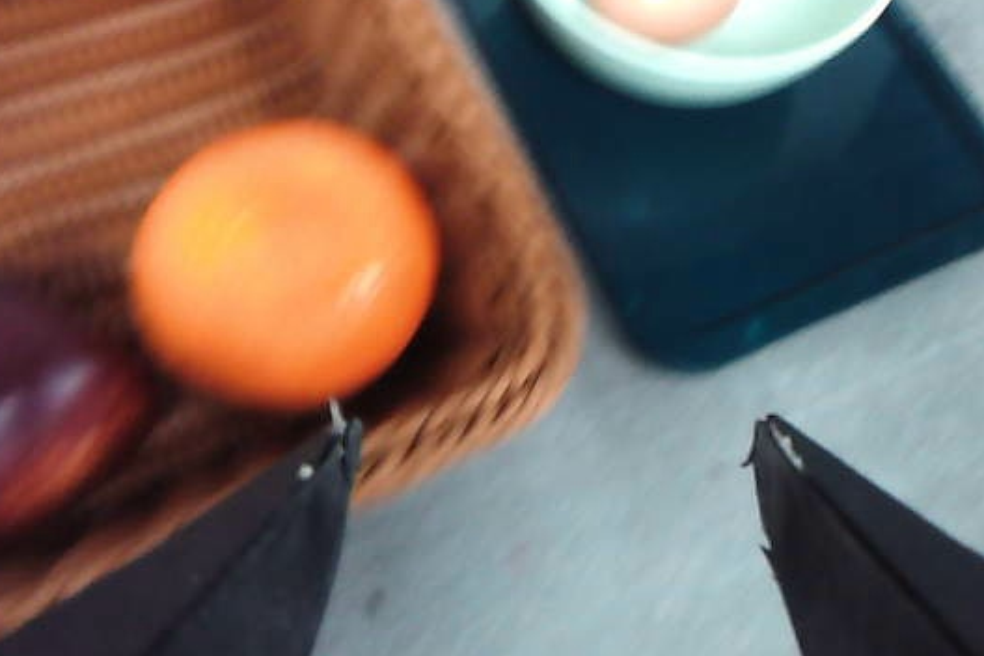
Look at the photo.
If this photo were mirrored top-to-bottom, would the dark red apple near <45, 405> appear on the left or right of the orange fruit near <286, 252>?

left

Should the operator aim the camera further right or left to push the dark red apple out of the frame sooner?

right

Seen through the front of a slide of this image, which side holds the orange fruit near <286, 252>, left or right?

left

